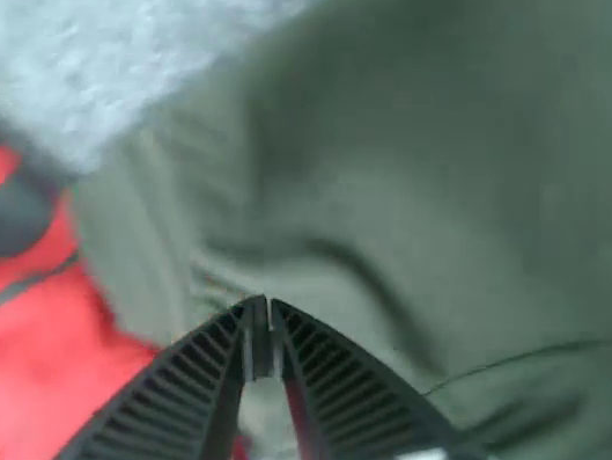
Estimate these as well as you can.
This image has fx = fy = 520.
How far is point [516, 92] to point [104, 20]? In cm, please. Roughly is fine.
~14 centimeters
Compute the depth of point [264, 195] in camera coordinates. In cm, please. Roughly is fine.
~18 centimeters
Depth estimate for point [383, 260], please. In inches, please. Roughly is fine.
~7 inches
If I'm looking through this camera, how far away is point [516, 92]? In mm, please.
~167 millimeters
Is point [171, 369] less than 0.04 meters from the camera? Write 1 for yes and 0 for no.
0
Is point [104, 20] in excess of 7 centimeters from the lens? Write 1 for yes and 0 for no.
1
